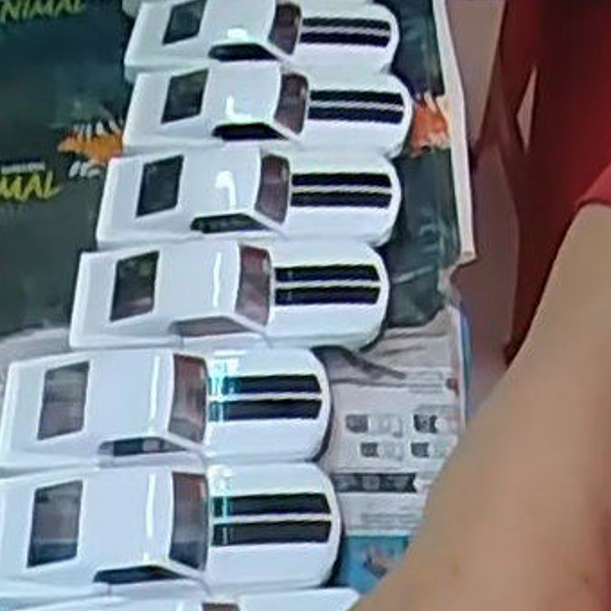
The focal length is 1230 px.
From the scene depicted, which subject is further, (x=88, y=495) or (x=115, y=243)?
(x=115, y=243)

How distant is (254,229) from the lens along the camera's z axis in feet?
1.68

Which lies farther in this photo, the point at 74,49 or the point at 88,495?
the point at 74,49

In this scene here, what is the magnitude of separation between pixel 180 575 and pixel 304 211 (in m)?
0.17

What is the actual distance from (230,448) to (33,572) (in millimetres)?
85

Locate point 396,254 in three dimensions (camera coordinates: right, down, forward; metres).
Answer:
(0.038, -0.021, 0.525)

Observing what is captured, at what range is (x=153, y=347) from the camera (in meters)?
0.48

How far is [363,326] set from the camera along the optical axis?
1.593 feet

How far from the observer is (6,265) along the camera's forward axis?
542 mm

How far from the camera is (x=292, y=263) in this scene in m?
0.50

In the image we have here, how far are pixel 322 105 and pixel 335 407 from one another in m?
0.15

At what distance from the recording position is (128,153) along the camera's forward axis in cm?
54.7

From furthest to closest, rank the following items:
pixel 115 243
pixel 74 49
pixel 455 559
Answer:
pixel 74 49 → pixel 115 243 → pixel 455 559

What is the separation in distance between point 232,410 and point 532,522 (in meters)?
0.19

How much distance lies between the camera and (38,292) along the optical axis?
0.53m

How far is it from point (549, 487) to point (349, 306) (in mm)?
195

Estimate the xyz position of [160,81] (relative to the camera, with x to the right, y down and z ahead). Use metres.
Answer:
(-0.067, -0.103, 0.569)

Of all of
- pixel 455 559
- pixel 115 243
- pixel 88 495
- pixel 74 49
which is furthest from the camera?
pixel 74 49

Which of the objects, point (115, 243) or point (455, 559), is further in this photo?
point (115, 243)

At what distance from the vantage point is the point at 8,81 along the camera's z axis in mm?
620

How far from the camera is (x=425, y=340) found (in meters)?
0.50

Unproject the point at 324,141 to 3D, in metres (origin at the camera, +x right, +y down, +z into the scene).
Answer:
(0.008, -0.070, 0.535)

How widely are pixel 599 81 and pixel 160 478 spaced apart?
26.87 inches
